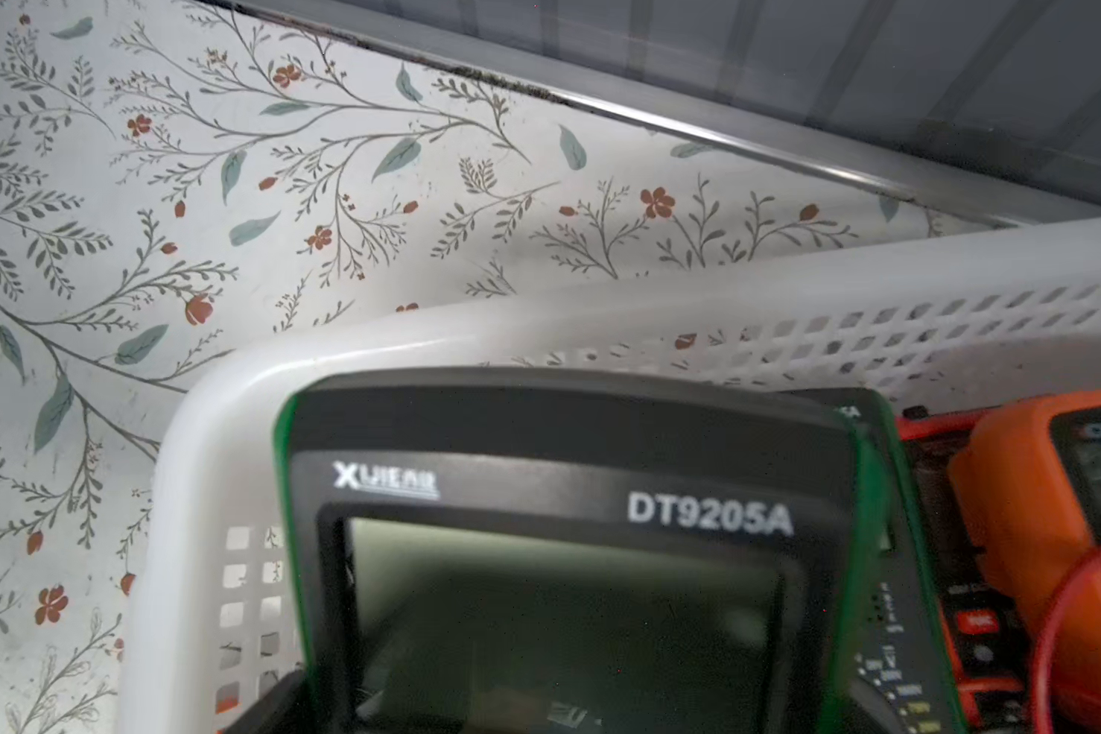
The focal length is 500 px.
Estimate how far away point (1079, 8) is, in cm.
21.3
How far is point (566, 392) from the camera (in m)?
0.069
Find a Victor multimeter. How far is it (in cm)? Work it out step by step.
Position in the image: (579, 556)
Edges: (300, 618), (842, 618)
Size in pixels = 842 - 300 = 542 px
Physical size ≈ 8.0 cm
Depth = focal length · physical size / size in pixels = 500 · 8.0 / 542 = 7.4 cm
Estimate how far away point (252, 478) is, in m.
0.166
